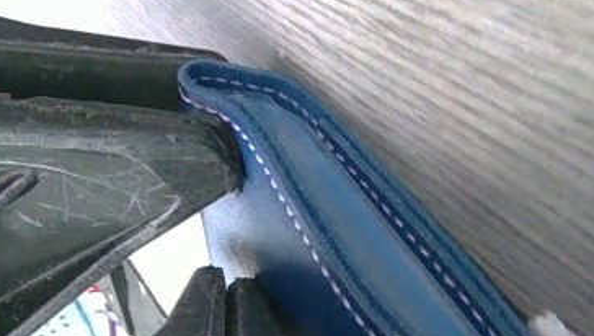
What depth does the camera see the spot at [155, 84] at?
A: 45.3 cm
B: 24.3 cm
C: 13.1 cm
Answer: C: 13.1 cm
What's the depth of the spot at [35, 273] in this frame?
A: 8.9 cm
B: 13.5 cm
C: 20.5 cm
Answer: B: 13.5 cm
how far between the spot at [385, 186] and the spot at [271, 230]
A: 1.1 cm
B: 0.3 cm
C: 0.5 cm
D: 2.2 cm
Answer: D: 2.2 cm
